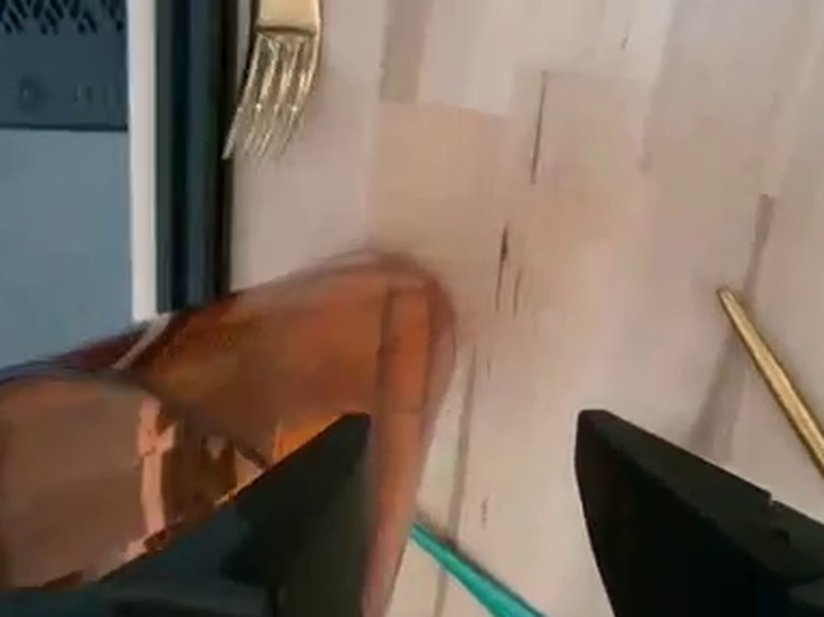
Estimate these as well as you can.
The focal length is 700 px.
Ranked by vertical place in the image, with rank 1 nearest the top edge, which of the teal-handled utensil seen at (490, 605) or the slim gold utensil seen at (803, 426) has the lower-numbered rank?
The slim gold utensil.
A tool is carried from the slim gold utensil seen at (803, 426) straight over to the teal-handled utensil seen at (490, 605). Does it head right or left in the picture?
Left.
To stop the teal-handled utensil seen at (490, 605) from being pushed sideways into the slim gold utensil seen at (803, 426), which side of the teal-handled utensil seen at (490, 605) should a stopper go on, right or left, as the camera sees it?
Right.
